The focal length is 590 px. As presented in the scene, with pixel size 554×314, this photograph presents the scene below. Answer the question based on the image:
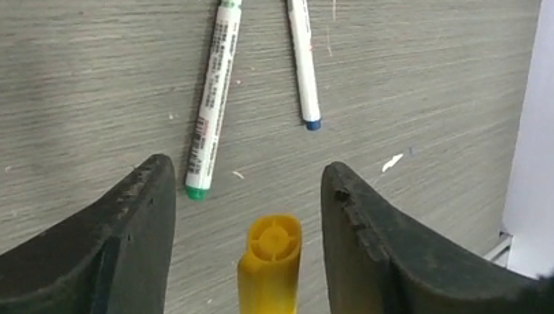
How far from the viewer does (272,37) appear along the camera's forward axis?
1.003ft

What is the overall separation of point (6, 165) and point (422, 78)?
321 mm

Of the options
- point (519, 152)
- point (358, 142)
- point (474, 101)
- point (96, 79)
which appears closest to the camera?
point (96, 79)

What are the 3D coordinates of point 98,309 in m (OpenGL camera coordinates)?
(-0.022, -0.019, -0.074)

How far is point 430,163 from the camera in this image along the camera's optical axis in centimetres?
49.9

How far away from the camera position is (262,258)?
133 millimetres

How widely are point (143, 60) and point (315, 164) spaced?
0.152m

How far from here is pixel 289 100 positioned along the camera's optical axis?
331 millimetres

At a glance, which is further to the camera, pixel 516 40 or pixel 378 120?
pixel 516 40

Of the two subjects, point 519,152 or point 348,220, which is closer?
point 348,220

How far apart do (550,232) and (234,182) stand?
510 mm

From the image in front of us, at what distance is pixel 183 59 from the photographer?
26.4 cm

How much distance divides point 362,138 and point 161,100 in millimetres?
179

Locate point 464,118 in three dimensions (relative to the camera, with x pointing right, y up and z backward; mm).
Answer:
(166, 35, -530)

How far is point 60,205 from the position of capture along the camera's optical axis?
0.236m

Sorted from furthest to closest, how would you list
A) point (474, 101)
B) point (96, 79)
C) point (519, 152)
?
point (519, 152), point (474, 101), point (96, 79)

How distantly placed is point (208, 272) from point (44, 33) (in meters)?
0.158

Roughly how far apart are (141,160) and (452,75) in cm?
31.3

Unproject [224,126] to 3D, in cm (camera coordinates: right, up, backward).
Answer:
(-2.7, 1.6, -29.6)

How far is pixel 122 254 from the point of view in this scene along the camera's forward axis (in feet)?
0.287

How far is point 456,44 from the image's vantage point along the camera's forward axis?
479 mm

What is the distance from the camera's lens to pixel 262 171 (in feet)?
1.078

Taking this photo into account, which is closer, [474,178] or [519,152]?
[474,178]
